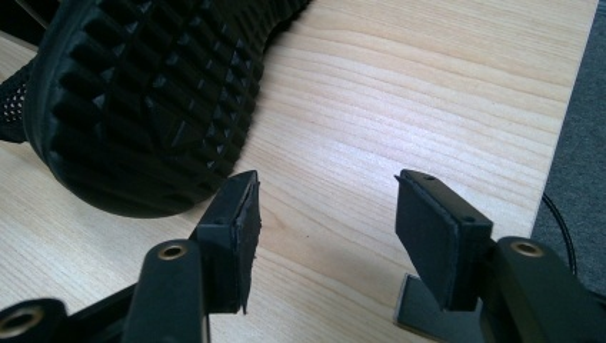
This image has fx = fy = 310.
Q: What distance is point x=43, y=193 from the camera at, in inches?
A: 7.0
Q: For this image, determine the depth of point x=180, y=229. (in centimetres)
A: 15.8
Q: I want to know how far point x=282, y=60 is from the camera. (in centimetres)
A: 19.4
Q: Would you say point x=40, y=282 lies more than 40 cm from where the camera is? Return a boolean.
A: False
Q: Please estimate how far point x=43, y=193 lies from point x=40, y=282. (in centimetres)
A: 5.1
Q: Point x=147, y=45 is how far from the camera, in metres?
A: 0.113
